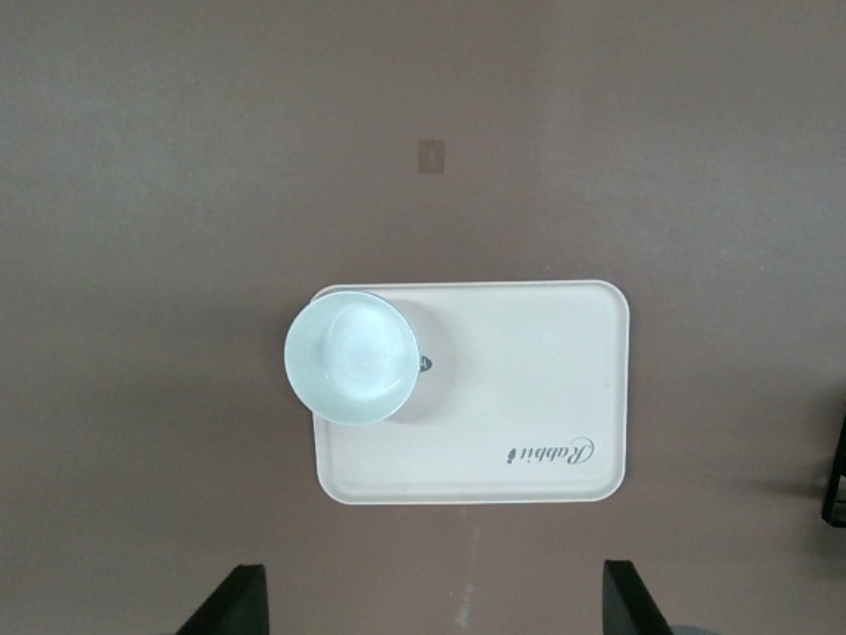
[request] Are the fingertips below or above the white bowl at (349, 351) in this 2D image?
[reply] below
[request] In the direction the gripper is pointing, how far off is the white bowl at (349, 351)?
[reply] 0.37 m
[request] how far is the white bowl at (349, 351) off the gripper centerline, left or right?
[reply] left 0.11 m
